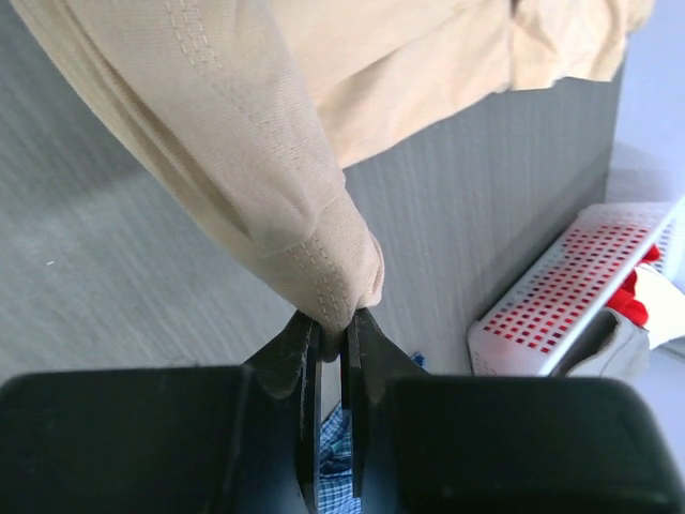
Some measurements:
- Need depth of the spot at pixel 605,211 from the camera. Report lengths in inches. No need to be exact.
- Looks like 21 in.
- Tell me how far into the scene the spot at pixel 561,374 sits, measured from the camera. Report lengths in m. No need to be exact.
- 0.43 m from the camera.
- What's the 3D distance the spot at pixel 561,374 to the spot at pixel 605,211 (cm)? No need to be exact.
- approx 23 cm
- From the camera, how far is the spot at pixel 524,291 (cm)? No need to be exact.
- That's 48 cm.
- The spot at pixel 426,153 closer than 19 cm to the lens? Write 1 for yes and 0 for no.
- 0
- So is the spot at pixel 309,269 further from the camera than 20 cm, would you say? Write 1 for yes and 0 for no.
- 0
